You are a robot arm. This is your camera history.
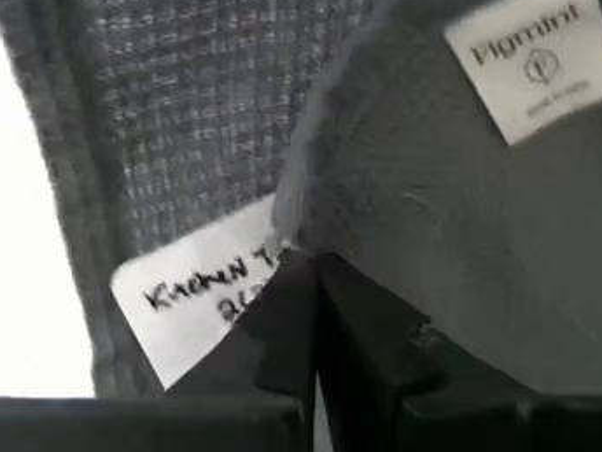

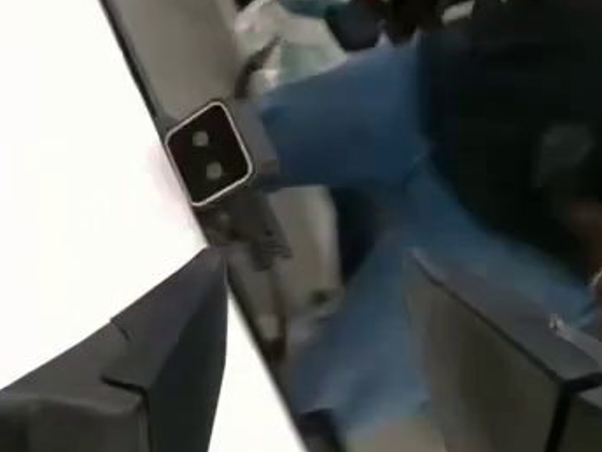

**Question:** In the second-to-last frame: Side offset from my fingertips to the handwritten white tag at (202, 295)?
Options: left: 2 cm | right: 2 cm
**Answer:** left: 2 cm

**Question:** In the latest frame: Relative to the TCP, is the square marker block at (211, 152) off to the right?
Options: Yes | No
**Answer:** No

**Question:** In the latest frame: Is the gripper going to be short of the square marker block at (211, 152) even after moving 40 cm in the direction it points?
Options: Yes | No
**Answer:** No

